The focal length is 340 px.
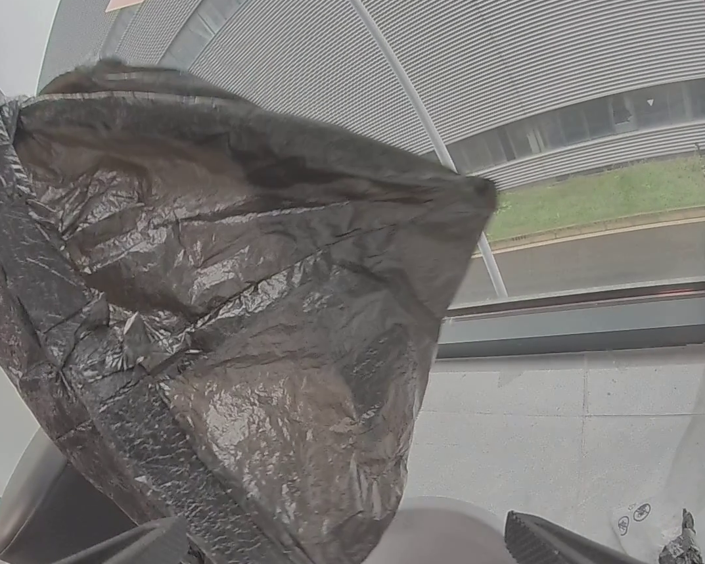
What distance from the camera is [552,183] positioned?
48.1 cm

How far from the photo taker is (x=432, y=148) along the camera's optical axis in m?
0.51

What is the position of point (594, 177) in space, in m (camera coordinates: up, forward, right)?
(0.168, 0.445, 0.356)

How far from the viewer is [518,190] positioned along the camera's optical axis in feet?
1.70

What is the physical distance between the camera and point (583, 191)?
46.8cm

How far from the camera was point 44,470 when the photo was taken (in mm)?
218

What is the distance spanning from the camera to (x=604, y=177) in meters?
0.44

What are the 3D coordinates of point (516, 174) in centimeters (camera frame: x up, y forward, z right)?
(17.0, 49.3, 24.7)

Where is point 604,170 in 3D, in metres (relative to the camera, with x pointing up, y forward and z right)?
(0.175, 0.430, 0.363)

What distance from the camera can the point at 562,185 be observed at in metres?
0.48

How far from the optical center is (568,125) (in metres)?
0.41

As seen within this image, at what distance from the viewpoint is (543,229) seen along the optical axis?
550 mm
